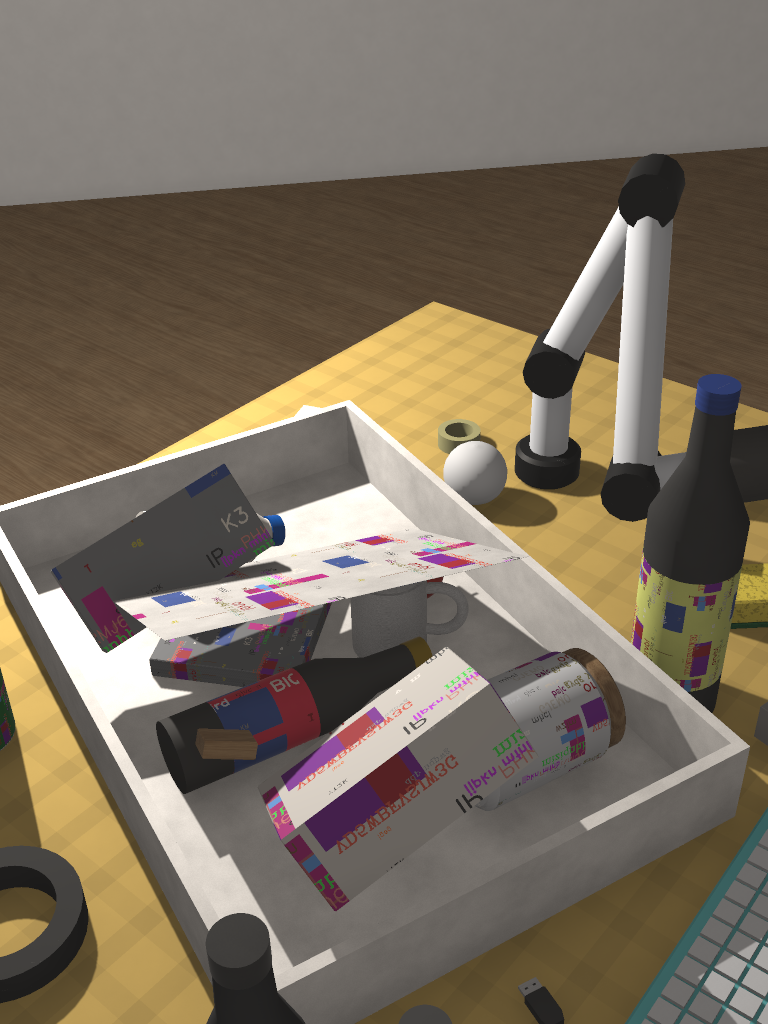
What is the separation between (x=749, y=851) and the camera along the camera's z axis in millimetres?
868

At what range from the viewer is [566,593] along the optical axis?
3.340 feet

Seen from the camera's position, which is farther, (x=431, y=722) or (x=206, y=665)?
(x=206, y=665)

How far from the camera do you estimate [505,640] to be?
107.9 centimetres

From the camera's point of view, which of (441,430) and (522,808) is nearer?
(522,808)

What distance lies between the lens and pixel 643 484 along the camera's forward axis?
110.4 cm

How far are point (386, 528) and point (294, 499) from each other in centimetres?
11.2

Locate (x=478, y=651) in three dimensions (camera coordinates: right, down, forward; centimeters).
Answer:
(8.4, 12.4, 106.8)

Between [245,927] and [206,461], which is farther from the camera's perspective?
[206,461]

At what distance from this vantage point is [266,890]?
86.2cm

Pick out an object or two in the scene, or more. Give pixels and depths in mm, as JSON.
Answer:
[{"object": "bottle", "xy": [695, 551], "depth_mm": 888}]

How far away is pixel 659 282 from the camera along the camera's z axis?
3.591ft

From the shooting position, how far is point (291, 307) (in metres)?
3.347

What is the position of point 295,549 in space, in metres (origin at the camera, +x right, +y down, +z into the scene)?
(-0.088, 0.037, 1.198)

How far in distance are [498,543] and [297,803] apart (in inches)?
14.97

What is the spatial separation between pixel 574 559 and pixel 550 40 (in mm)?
3312

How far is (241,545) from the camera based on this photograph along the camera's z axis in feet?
3.352

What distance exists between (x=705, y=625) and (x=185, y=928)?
0.446m
